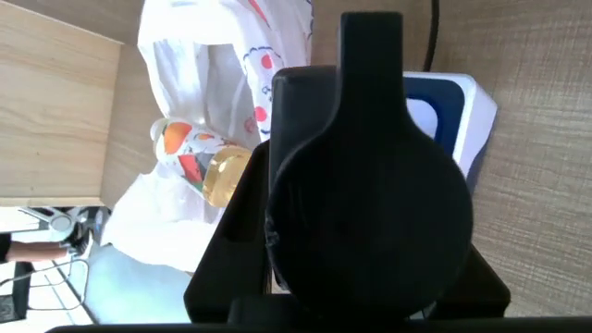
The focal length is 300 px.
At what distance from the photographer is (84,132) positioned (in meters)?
0.592

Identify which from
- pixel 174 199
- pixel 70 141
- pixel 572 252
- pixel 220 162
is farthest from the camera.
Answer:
pixel 70 141

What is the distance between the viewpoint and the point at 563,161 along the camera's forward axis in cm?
17.1

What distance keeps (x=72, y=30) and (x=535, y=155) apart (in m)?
0.700

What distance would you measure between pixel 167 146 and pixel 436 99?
0.280 m

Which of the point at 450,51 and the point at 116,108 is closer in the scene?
the point at 450,51

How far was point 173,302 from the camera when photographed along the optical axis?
1742 millimetres

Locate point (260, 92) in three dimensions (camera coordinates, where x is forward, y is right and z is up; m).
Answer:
(0.232, -0.027, 0.056)

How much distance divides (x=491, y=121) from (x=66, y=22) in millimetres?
659

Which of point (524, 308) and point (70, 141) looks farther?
point (70, 141)

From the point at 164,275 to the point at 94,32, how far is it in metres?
1.630

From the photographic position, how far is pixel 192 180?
30.1cm

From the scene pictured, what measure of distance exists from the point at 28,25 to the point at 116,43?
0.132m

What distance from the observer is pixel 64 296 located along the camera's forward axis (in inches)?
99.35

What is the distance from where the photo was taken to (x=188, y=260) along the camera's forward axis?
309mm

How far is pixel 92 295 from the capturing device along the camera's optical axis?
2.480 metres

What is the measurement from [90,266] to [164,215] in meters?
2.895

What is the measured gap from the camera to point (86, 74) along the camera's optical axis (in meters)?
0.573

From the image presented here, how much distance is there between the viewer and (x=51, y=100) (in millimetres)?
543

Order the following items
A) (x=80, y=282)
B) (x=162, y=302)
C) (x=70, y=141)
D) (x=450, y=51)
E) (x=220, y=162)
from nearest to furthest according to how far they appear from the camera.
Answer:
(x=450, y=51) < (x=220, y=162) < (x=70, y=141) < (x=162, y=302) < (x=80, y=282)

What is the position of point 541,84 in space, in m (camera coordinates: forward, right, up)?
(0.180, 0.148, 0.048)

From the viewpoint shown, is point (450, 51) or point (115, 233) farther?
point (115, 233)

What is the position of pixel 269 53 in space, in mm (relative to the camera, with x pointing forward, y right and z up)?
(232, -20, 86)
